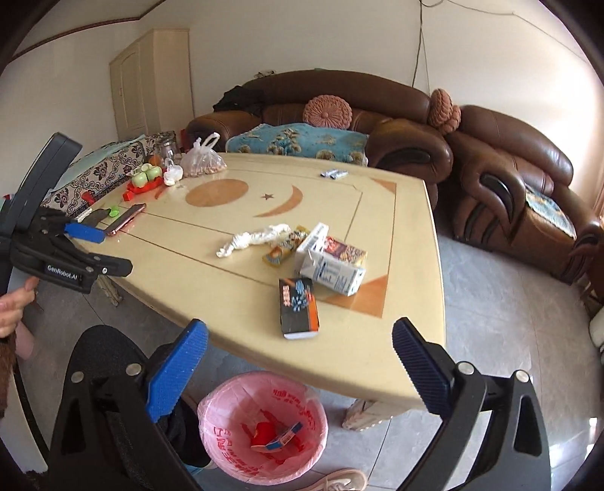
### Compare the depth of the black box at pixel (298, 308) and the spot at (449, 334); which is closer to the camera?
the black box at pixel (298, 308)

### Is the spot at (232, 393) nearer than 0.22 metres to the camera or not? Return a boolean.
false

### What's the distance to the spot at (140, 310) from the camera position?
0.875 metres

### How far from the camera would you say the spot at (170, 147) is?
0.833 metres

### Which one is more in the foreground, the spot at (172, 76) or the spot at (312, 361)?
the spot at (312, 361)

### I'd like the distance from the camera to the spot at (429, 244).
0.472 metres

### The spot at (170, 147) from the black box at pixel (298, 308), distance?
0.943 metres

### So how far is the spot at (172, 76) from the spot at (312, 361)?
3.105 metres

